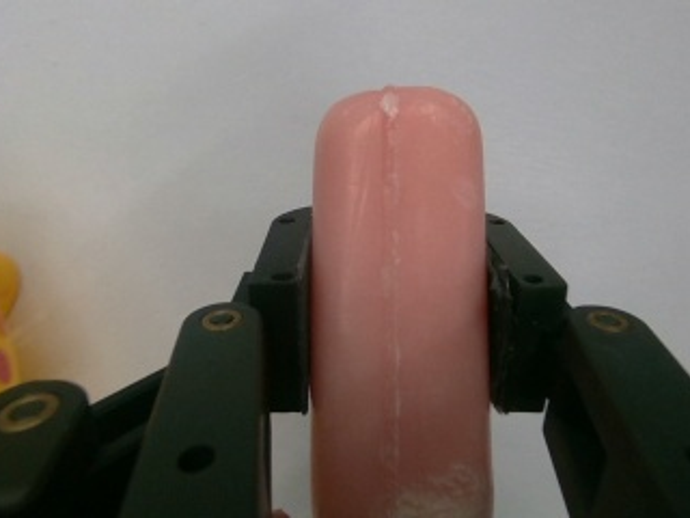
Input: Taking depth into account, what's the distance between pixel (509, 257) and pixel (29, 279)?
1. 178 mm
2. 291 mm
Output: 1
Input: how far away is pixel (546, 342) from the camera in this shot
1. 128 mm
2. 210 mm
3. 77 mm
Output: 3
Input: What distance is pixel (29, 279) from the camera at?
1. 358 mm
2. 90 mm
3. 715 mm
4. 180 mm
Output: 4
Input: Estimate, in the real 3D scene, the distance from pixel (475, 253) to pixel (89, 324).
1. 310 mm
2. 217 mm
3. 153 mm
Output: 3
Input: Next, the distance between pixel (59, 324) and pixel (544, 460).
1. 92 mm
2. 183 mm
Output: 2
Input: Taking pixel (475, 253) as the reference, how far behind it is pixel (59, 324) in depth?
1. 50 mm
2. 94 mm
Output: 2
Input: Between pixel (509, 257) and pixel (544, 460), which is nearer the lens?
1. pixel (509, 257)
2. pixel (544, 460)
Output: 1
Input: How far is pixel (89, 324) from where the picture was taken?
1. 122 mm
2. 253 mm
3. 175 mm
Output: 3
